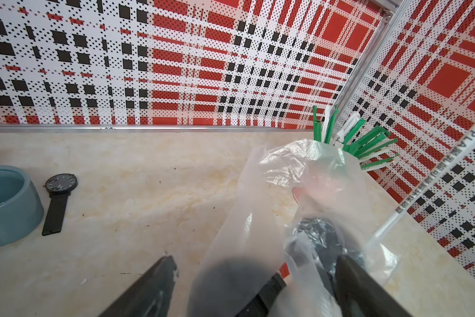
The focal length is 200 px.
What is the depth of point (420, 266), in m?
0.47
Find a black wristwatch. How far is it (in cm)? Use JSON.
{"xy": [60, 184], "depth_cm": 34.2}
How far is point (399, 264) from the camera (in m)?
0.45
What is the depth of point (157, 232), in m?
0.34
